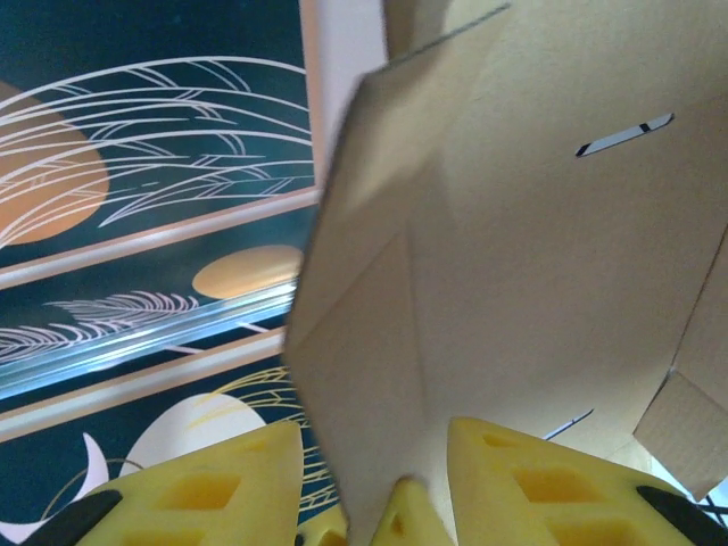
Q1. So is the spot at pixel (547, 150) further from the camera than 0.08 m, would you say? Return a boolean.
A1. true

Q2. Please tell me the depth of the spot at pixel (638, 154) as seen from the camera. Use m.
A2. approx. 0.142 m

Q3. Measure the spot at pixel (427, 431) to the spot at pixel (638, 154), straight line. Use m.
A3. approx. 0.117 m

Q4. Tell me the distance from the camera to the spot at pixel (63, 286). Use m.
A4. approx. 0.566 m

